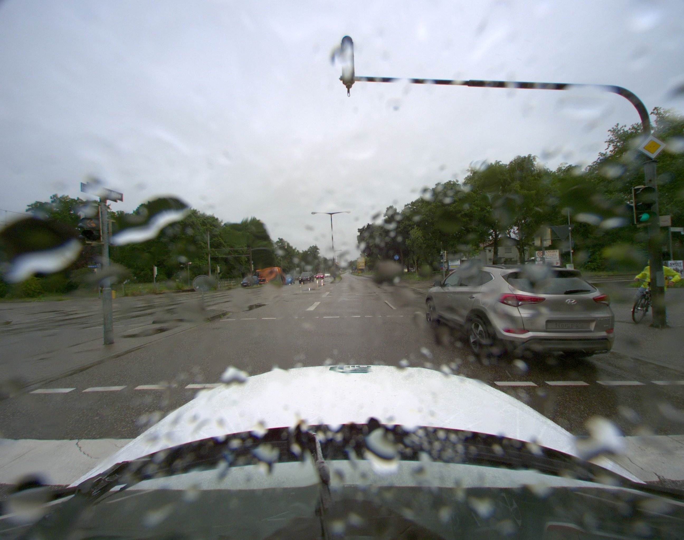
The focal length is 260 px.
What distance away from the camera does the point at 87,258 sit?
123ft

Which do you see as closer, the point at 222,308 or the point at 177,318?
the point at 177,318

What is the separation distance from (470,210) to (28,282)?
58954 millimetres

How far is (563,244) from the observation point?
1247 inches

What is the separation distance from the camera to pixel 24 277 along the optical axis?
3082 centimetres

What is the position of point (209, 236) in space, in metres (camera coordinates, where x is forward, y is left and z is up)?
(57.49, 30.89, 7.08)

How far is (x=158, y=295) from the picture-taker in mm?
28918

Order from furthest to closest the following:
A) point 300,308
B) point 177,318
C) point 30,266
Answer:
point 30,266 → point 300,308 → point 177,318

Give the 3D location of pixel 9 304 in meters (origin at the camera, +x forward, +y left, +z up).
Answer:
(3.80, 5.01, -0.52)

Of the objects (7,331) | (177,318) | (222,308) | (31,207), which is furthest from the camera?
(31,207)

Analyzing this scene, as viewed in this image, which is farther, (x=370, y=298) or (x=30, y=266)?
(x=30, y=266)

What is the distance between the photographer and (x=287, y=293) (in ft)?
61.2

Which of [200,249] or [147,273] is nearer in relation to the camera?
[147,273]

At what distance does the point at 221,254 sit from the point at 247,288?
29.7 m

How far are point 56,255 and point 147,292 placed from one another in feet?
51.1

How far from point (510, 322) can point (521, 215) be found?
136ft

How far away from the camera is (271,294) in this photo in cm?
1875

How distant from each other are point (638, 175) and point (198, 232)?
59980mm

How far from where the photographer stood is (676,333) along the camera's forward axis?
5.25 meters

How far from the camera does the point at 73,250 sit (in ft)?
120

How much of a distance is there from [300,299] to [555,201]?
135 feet

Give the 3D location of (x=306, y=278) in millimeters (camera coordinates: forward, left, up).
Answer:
(41531, 6485, -1527)

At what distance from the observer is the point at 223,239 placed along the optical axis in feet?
202
